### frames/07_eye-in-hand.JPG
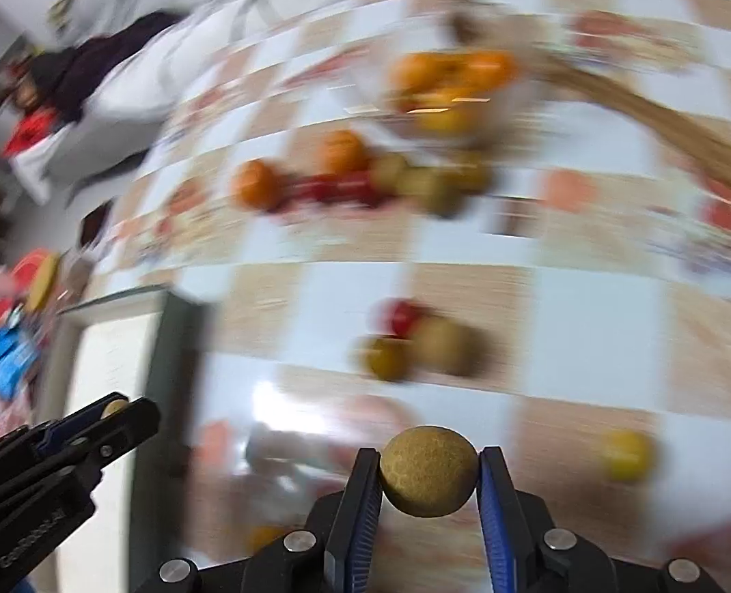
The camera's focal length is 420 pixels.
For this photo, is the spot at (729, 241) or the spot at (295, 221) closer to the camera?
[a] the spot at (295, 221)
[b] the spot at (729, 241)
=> b
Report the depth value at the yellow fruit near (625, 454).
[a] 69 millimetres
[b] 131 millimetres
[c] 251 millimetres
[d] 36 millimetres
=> b
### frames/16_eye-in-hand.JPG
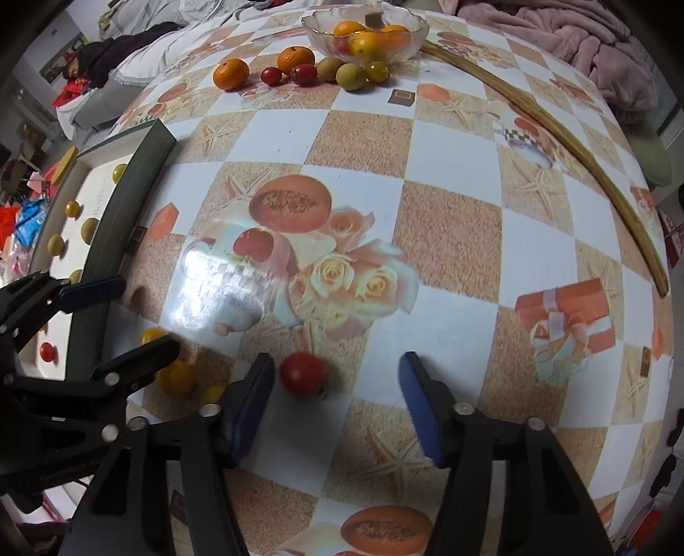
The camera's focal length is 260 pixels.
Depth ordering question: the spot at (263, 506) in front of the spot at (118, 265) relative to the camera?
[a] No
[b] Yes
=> b
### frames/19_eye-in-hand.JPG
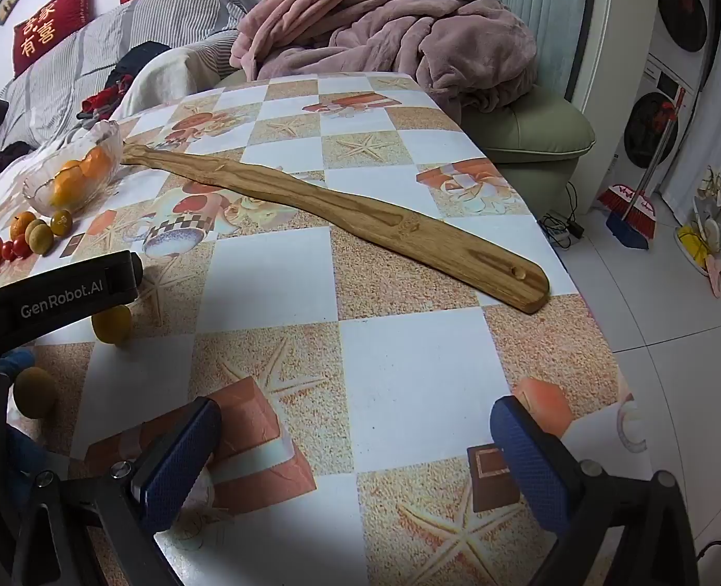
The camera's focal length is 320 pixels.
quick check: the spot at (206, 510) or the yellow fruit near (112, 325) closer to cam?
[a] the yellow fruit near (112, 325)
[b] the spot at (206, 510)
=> b
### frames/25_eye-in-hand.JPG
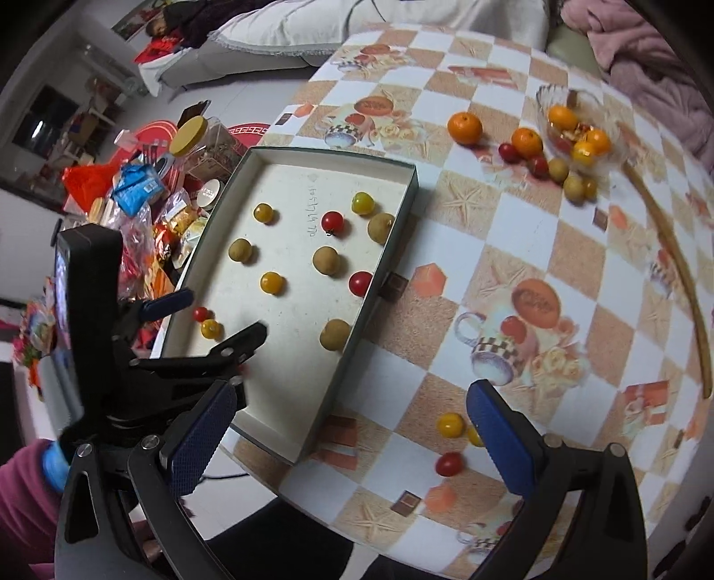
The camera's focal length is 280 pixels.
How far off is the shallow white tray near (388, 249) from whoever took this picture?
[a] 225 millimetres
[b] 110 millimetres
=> a
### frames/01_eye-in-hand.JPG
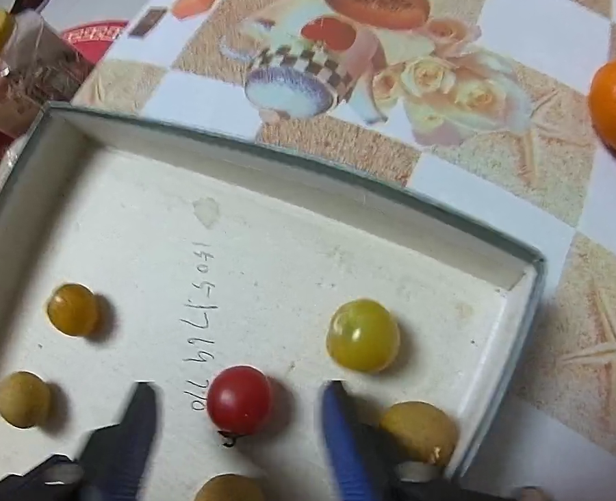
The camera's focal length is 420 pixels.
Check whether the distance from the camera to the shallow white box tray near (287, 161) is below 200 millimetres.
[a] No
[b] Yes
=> b
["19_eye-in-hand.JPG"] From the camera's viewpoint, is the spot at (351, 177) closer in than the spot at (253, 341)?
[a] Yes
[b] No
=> b
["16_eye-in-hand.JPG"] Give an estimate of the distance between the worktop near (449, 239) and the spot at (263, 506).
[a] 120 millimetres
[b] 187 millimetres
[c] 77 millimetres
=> b
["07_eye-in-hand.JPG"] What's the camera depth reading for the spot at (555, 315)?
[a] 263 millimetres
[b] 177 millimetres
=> b
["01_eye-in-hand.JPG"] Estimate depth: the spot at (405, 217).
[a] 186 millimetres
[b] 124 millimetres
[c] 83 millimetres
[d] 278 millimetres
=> b
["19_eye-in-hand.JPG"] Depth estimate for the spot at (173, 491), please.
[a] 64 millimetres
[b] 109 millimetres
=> a
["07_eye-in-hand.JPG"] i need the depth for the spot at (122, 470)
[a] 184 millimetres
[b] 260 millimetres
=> b
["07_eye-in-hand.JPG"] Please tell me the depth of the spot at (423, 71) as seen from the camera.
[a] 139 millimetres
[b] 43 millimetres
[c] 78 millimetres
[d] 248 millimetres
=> d
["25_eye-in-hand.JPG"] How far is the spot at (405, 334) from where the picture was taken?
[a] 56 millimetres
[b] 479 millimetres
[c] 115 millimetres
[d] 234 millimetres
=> d
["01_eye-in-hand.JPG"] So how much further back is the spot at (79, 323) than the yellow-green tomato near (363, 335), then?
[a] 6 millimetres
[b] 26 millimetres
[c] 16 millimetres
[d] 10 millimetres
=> b
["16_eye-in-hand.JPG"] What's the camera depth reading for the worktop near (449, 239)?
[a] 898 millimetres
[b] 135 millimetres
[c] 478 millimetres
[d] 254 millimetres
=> b
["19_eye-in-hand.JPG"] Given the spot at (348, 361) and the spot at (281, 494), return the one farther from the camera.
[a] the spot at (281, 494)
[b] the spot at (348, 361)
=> b
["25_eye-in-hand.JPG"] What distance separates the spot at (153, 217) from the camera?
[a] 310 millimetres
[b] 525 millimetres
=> b
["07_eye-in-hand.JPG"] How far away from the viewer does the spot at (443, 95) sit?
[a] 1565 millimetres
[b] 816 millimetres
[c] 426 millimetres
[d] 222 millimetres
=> d
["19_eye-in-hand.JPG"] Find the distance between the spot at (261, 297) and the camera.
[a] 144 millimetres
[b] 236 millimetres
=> a
